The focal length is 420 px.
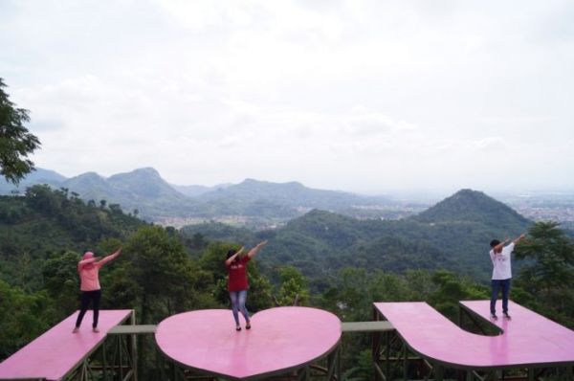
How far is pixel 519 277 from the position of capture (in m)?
21.6

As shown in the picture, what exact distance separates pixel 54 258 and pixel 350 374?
68.5 feet

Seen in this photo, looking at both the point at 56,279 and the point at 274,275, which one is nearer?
the point at 56,279

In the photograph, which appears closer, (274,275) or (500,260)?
(500,260)

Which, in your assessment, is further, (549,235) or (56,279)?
(56,279)

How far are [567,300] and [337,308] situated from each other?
43.2 ft

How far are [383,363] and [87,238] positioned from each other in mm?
39910

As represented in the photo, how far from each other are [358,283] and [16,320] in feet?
69.5

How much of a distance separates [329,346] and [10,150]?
9.68 m

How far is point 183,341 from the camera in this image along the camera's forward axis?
769cm

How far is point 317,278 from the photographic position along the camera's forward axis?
54.8 metres

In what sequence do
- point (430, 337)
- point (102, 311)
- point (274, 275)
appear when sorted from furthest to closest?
1. point (274, 275)
2. point (102, 311)
3. point (430, 337)

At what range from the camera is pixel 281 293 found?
2939cm

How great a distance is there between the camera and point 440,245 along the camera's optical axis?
239ft

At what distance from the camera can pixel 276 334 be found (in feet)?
25.8

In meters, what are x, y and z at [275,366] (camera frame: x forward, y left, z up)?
(6.46, 0.19, -2.73)

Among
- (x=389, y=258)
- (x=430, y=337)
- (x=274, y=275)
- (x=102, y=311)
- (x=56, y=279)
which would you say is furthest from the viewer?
(x=389, y=258)

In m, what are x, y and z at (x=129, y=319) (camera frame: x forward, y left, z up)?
(10.41, 3.94, -3.22)

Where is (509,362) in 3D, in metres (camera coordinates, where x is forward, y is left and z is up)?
(7.00, -3.74, -2.89)

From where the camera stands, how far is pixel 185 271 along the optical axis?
23.0m

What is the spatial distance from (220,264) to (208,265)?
0.86m

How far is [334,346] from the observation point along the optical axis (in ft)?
24.1

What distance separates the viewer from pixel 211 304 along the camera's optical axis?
2348 centimetres
